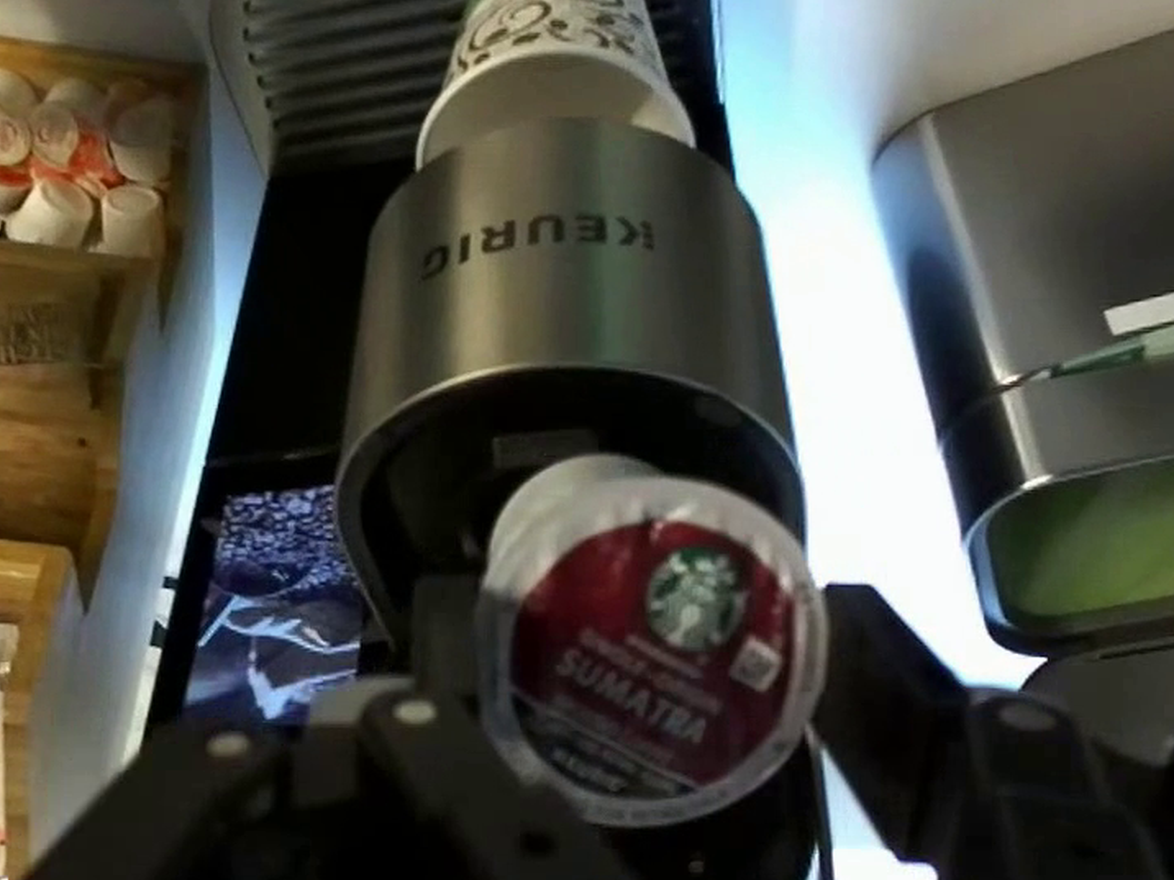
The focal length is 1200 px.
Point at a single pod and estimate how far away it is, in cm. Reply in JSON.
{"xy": [653, 692], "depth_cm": 15.4}
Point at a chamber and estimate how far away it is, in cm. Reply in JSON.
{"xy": [430, 503], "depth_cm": 30.7}
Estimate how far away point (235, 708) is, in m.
0.36
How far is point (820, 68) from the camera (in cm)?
50.8
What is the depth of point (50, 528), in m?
0.48
